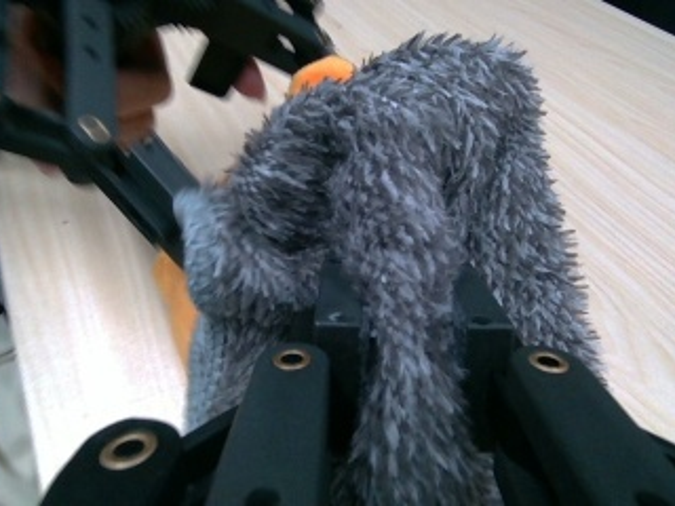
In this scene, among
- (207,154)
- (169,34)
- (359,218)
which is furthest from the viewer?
(169,34)

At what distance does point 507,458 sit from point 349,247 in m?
0.043

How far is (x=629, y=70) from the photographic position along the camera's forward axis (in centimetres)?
39.9

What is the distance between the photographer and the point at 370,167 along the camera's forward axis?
0.084m

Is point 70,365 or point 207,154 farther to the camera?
point 207,154

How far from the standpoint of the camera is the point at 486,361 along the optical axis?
0.073 meters

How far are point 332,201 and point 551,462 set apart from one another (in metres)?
0.058

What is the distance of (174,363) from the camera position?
0.638 ft

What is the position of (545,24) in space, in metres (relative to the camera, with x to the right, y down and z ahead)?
(0.208, -0.229, 0.450)

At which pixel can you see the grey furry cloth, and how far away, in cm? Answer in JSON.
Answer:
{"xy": [408, 190], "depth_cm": 8.3}

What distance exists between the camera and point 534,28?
0.441 metres

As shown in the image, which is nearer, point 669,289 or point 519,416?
point 519,416

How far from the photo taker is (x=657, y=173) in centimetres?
30.3

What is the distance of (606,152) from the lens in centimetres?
31.4

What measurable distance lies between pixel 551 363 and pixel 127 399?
168 millimetres

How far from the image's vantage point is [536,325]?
0.318ft

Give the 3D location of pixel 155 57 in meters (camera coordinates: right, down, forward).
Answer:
(-0.071, -0.076, 0.179)
